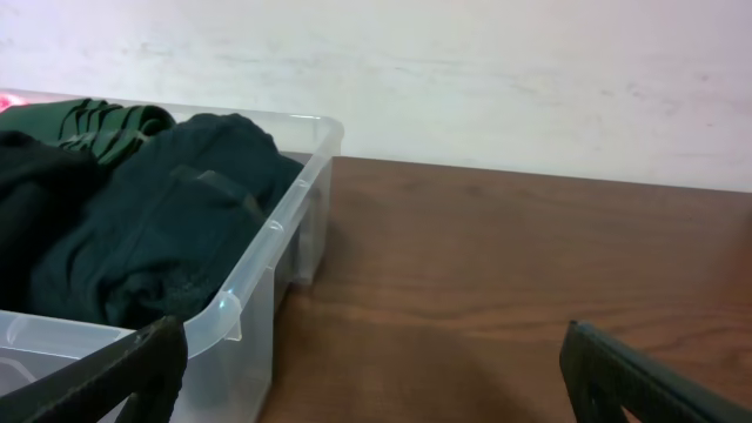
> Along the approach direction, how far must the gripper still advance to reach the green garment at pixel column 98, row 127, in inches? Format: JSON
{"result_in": 9.7}
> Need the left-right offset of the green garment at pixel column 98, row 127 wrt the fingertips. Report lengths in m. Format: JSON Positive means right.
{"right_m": -0.233}
